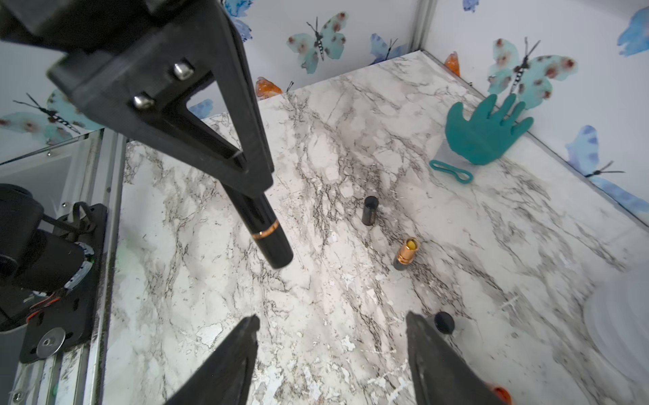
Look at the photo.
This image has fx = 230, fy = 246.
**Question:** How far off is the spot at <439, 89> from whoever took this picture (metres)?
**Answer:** I'd say 0.495 m.

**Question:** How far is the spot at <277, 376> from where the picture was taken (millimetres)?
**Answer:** 250 mm from the camera.

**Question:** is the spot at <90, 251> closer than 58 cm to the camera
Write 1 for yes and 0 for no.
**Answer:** 1

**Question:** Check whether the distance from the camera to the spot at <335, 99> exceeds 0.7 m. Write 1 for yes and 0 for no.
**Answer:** 0

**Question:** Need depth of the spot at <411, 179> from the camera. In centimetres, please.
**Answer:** Somewhere near 37.7 cm.

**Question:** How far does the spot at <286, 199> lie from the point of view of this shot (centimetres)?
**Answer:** 36.9 cm.

